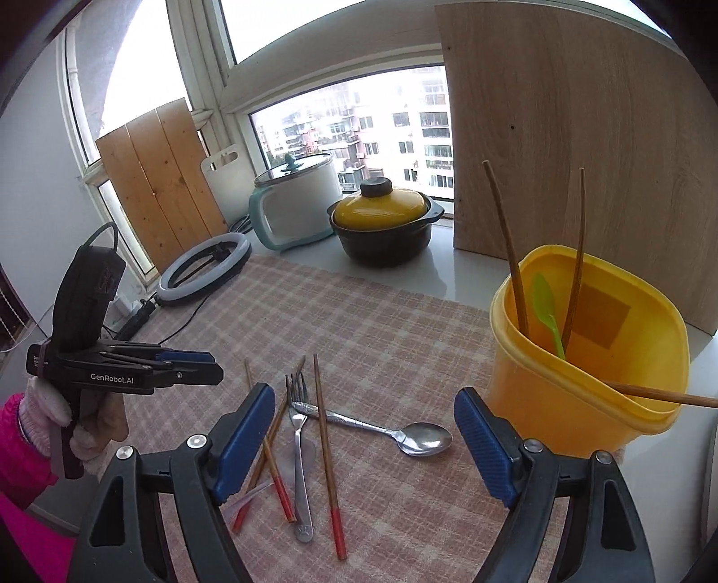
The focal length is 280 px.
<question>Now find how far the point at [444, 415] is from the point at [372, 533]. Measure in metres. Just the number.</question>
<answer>0.129</answer>
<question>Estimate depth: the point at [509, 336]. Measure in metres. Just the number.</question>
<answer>0.128</answer>
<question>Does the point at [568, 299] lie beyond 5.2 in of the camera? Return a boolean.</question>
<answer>true</answer>
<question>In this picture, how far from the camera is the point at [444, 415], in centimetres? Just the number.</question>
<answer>24.0</answer>
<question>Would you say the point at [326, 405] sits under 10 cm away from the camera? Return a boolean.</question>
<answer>false</answer>
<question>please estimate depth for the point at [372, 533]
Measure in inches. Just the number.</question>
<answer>6.8</answer>
